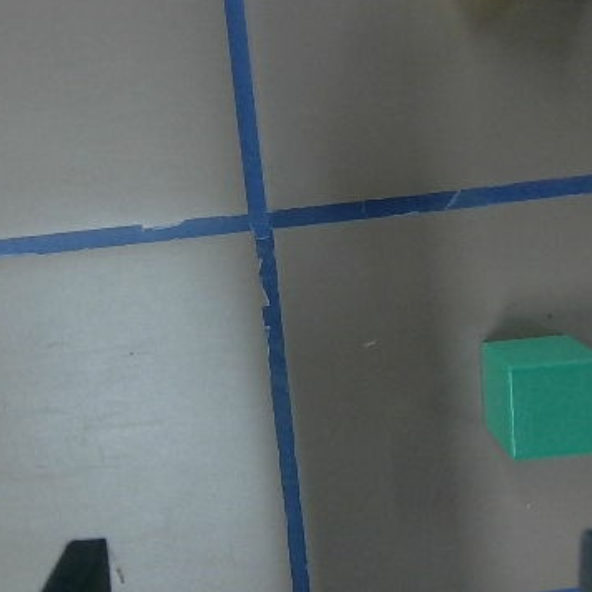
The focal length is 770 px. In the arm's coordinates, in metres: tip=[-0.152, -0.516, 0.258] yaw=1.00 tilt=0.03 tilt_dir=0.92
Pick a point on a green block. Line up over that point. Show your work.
Green block: pixel (546, 381)
Where the gripper would land: (292, 325)
Offset right in the picture ≈ 0.122 m
Offset up in the picture ≈ -0.022 m
Picture right, in the arm's axes = (cos(yaw), sin(yaw)) = (cos(1.00), sin(1.00)) = (0.540, 0.841)
Picture up, in the arm's axes = (-sin(yaw), cos(yaw)) = (-0.841, 0.540)
Move = offset right · picture right + offset up · picture up = 0.122 · (0.540, 0.841) + (-0.022) · (-0.841, 0.540) = (0.084, 0.091) m
Target = tip + move = (-0.152, -0.516) + (0.084, 0.091) = (-0.068, -0.425) m
Distance to move = √(0.084² + 0.091²) = 0.124 m
Lined up before moving (within 0.02 m)? 0.124 ≥ 0.02, so no
